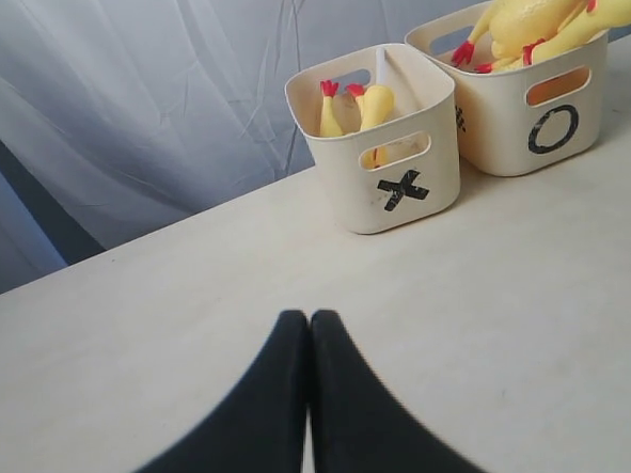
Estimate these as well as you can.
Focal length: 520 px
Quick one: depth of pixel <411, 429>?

Approx. 0.074 m.

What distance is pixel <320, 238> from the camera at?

Approx. 0.667 m.

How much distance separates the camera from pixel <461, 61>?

Approx. 0.772 m.

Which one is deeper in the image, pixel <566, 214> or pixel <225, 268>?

Pixel <225, 268>.

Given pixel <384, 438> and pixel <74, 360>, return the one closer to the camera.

Pixel <384, 438>.

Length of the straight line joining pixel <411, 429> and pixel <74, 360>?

Approx. 0.622 m.

